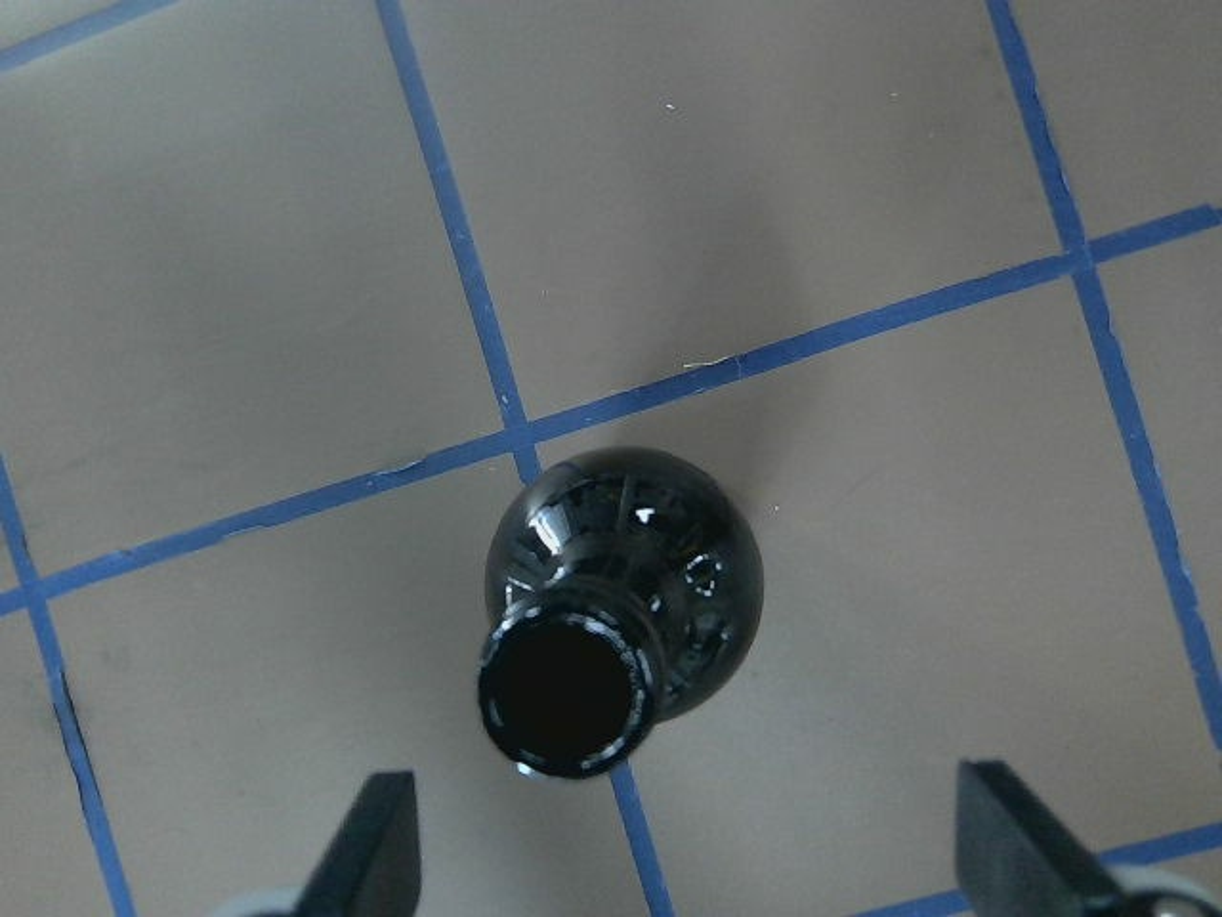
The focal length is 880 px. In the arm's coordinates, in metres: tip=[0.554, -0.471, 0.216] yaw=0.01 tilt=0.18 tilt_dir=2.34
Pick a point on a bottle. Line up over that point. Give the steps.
Bottle: at (625, 572)
Spot straight below the gripper: (698, 688)
Offset right in the picture ≈ -0.014 m
Offset up in the picture ≈ 0.035 m
Picture right, in the arm's axes = (cos(yaw), sin(yaw)) = (cos(0.01), sin(0.01)) = (1.000, 0.010)
Picture up, in the arm's axes = (-sin(yaw), cos(yaw)) = (-0.010, 1.000)
Move = offset right × picture right + offset up × picture up = -0.014 × (1.000, 0.010) + 0.035 × (-0.010, 1.000) = (-0.014, 0.035) m
Goal = tip + move = (0.554, -0.471) + (-0.014, 0.035) = (0.540, -0.436) m
Length of the move = √((-0.014)² + 0.035²) = 0.038 m
Lined up before moving (within 0.02 m)? 0.038 ≥ 0.02, so no
